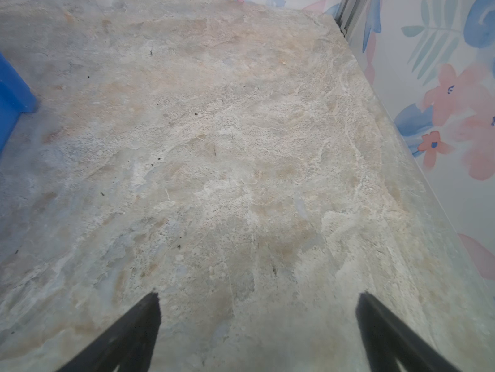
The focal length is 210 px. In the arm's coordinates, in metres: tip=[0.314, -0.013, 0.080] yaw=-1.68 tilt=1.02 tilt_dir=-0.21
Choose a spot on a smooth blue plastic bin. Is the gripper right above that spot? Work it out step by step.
Smooth blue plastic bin: pixel (18, 102)
Going straight down, the gripper lands at: (242, 310)
Gap right in the picture ≈ -0.203 m
Gap up in the picture ≈ 0.148 m
Picture right, in the arm's axes = (cos(yaw), sin(yaw)) = (cos(-1.68), sin(-1.68)) = (-0.109, -0.994)
Picture up, in the arm's axes = (-sin(yaw), cos(yaw)) = (0.994, -0.109)
Move = gap right * picture right + gap up * picture up = -0.203 * (-0.109, -0.994) + 0.148 * (0.994, -0.109) = (0.169, 0.186) m
New position = tip + move = (0.314, -0.013) + (0.169, 0.186) = (0.483, 0.173) m
Length of the move = sqrt(0.169^2 + 0.186^2) = 0.251 m
Lined up (within 0.02 m)? 0.251 >= 0.02, so no
